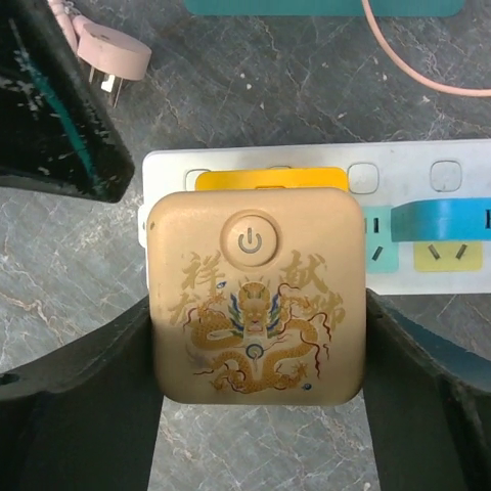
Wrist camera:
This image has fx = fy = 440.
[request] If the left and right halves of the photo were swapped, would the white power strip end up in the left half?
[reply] yes
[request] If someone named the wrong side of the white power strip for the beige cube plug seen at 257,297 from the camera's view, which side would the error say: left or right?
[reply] right
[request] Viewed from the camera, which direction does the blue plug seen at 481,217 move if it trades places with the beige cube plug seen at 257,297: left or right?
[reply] left
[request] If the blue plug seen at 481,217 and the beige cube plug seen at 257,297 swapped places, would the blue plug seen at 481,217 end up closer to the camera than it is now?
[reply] yes
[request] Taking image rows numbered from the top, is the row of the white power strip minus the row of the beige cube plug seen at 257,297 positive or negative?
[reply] negative
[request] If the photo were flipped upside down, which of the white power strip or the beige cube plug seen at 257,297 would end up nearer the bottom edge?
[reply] the white power strip
